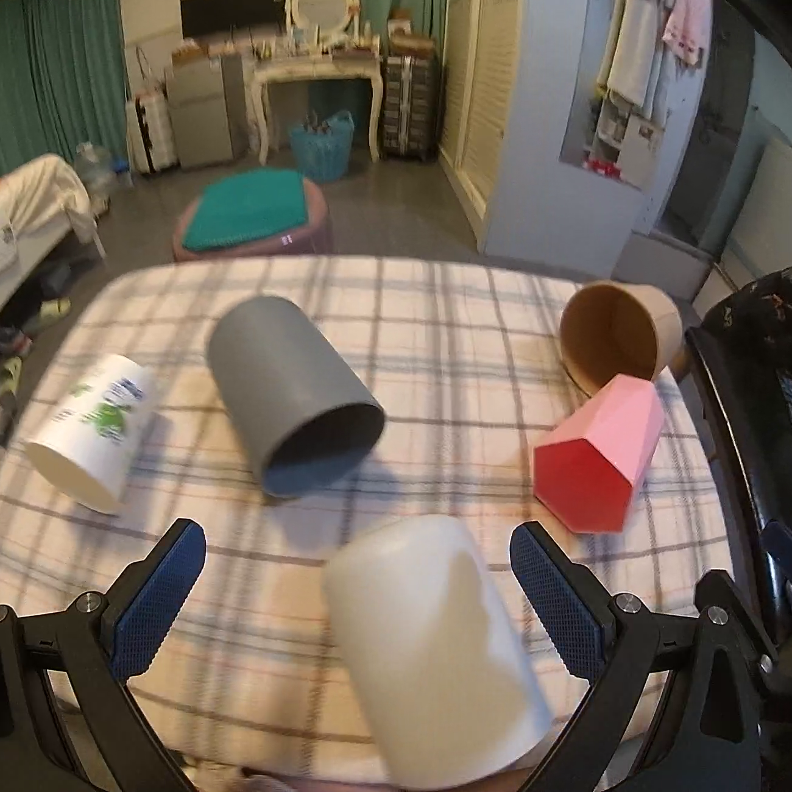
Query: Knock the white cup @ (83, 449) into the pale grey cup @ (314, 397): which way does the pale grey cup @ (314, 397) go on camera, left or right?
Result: Right
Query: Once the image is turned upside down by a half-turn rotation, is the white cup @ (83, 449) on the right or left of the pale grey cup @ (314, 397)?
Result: Right
